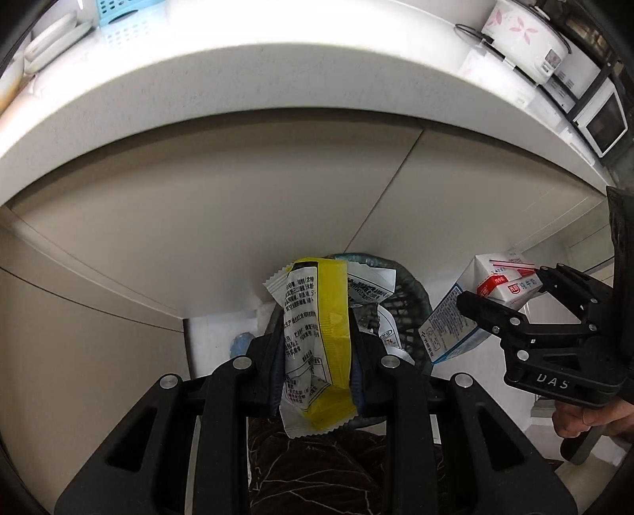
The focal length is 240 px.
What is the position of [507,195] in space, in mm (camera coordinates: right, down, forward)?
(296, -100, 277)

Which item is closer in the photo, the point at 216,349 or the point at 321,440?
the point at 321,440

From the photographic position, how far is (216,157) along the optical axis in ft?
0.49

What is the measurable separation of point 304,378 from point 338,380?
1.5 cm

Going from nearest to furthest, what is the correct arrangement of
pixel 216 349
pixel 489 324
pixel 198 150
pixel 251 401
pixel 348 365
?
1. pixel 251 401
2. pixel 348 365
3. pixel 489 324
4. pixel 198 150
5. pixel 216 349

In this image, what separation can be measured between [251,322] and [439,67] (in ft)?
2.81

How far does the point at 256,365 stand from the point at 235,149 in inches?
5.39

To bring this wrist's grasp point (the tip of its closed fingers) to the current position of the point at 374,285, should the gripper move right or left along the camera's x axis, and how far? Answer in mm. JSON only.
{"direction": "right", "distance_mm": 28}

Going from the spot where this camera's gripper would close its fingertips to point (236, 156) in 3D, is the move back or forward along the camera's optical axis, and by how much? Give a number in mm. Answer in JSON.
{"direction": "forward", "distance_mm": 24}

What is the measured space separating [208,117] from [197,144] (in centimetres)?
2.2

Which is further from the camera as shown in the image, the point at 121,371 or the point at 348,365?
the point at 121,371

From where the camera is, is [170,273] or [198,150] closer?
[198,150]

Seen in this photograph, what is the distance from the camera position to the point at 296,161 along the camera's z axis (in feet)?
0.57

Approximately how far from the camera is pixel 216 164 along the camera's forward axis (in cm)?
15.7

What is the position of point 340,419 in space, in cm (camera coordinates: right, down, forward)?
(1.2, 7.5, 9.8)

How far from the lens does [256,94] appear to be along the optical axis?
9.3 centimetres

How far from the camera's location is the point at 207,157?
0.483ft

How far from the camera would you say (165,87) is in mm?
73

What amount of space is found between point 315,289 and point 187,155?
12.6cm

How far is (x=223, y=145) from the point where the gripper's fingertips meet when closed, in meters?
0.13

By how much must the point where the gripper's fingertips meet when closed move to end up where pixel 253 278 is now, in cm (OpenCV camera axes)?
(-10.9, -0.4, 29.6)

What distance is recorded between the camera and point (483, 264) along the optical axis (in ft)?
0.44

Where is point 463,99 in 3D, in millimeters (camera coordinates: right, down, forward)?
(92, -100, 105)

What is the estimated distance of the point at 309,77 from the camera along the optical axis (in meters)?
0.09

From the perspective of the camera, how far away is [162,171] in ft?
0.47

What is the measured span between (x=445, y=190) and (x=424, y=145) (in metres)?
0.10

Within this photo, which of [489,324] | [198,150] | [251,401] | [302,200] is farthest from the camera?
[302,200]
